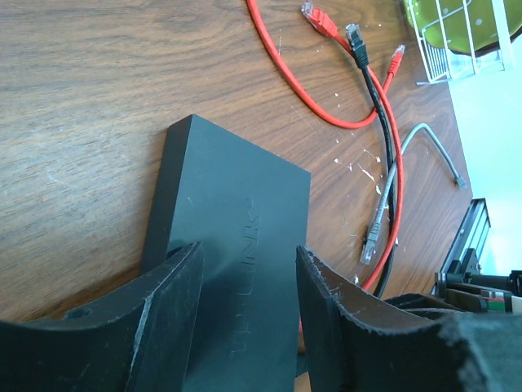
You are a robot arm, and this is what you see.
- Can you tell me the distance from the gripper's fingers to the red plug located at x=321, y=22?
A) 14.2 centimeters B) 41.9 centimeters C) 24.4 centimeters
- C
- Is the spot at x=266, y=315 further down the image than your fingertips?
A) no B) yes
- B
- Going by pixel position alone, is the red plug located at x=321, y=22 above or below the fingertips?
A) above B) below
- A
